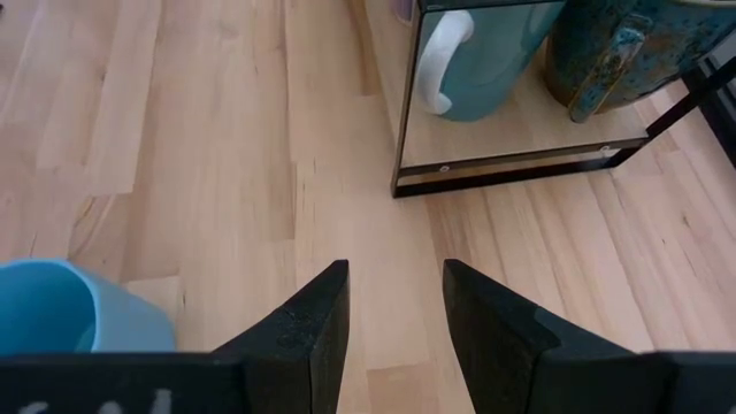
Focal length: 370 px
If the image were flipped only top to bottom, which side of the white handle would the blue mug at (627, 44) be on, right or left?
right

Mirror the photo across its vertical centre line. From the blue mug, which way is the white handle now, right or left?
right

